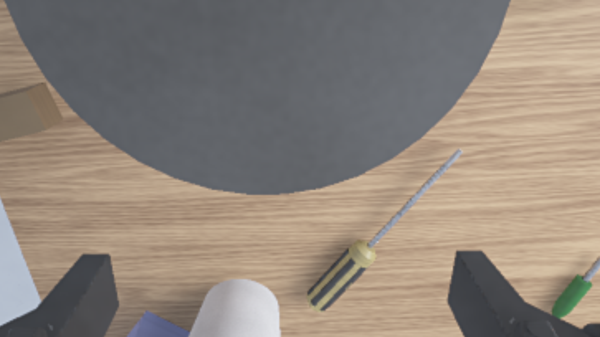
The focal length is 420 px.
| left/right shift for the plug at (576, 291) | right 18 centimetres |
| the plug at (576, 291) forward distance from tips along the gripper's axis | 11 centimetres |
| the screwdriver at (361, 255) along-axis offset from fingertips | 11 centimetres |
